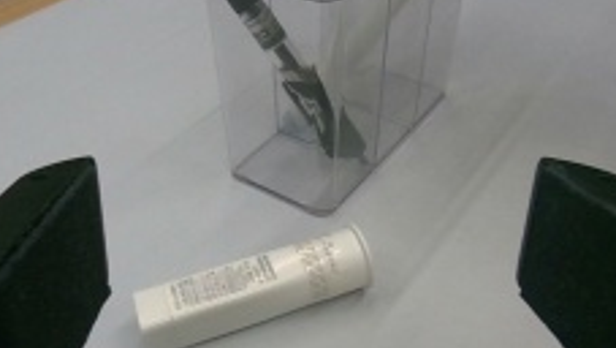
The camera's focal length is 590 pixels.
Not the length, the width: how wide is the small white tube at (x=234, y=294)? 2.3 centimetres, roughly.
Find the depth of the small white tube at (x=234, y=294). Around 21.4 centimetres.
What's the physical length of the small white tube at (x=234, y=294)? Roughly 8.6 centimetres at its longest.
